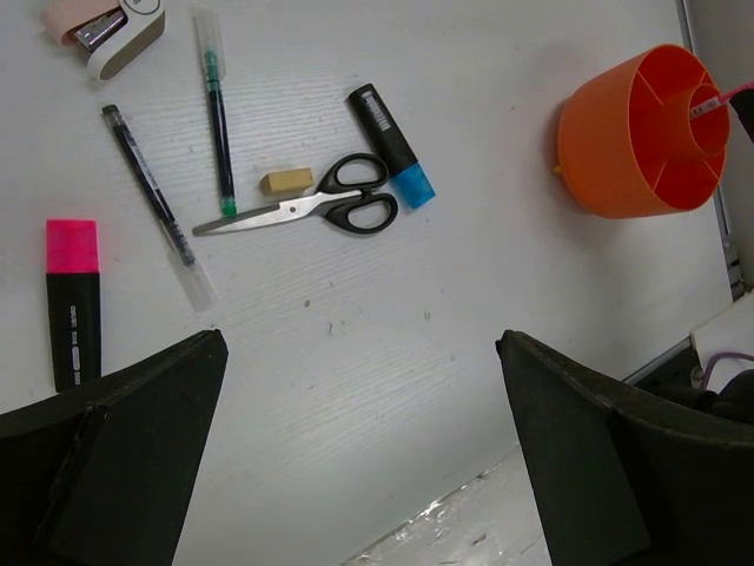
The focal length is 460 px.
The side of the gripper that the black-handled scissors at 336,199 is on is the left.
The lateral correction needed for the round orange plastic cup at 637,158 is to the right.
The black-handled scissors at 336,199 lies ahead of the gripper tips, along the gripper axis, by 19.8 cm.
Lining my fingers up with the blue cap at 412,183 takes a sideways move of 3.3 cm to the right.
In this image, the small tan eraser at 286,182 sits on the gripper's left.
